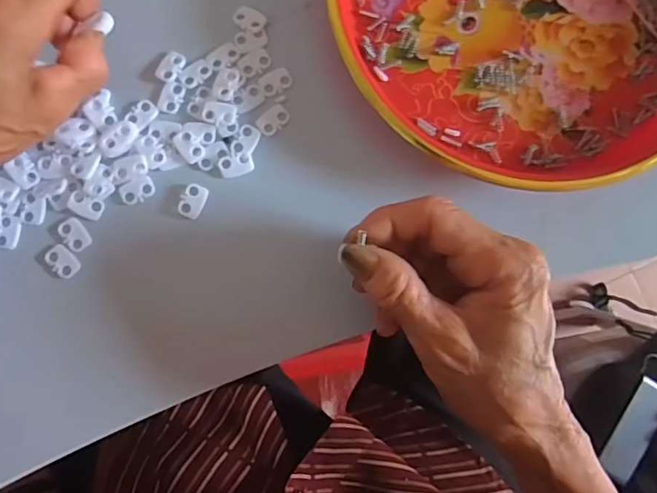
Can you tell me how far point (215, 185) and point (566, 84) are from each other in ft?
0.664

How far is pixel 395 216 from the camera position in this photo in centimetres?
22.7

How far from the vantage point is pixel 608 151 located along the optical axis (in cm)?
28.8

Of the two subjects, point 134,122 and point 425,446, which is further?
point 425,446

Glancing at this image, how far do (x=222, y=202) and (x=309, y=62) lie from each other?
0.092 meters

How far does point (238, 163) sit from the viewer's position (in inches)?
10.91

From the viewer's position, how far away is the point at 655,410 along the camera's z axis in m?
0.650

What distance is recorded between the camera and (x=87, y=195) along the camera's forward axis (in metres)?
0.267

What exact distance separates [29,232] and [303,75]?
17.2 cm

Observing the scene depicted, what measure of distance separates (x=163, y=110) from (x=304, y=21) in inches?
3.67

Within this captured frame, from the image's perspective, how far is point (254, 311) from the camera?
0.276 metres

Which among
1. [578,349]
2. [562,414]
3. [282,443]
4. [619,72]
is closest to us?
[562,414]

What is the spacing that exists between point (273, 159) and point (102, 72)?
9.6 centimetres

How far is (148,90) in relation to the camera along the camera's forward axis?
279 mm

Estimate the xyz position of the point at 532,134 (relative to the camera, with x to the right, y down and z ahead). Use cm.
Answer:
(11.2, -6.2, 29.1)

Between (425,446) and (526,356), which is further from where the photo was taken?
(425,446)

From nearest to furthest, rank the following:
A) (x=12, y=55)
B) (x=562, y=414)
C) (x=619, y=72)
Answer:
(x=12, y=55) → (x=562, y=414) → (x=619, y=72)

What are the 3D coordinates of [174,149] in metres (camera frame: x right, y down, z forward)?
(-0.085, -0.053, 0.275)

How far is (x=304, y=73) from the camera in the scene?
28.5cm

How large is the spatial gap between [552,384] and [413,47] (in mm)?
186

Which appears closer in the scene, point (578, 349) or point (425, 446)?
point (425, 446)

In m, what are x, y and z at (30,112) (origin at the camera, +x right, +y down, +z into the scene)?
(-0.129, -0.058, 0.213)

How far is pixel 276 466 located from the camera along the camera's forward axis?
40.6 cm
